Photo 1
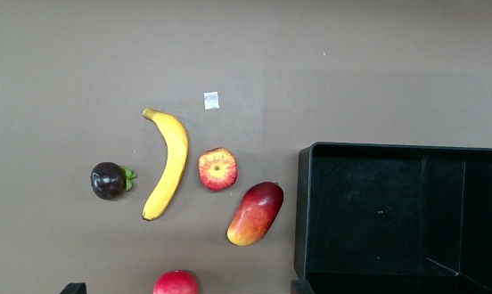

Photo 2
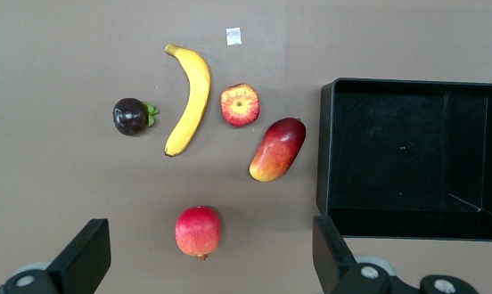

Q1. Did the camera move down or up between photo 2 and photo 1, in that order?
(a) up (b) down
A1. (a) up

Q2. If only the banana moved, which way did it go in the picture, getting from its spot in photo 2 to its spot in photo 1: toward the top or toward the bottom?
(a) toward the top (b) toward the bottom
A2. (b) toward the bottom

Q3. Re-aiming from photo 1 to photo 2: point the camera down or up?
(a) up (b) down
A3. (b) down

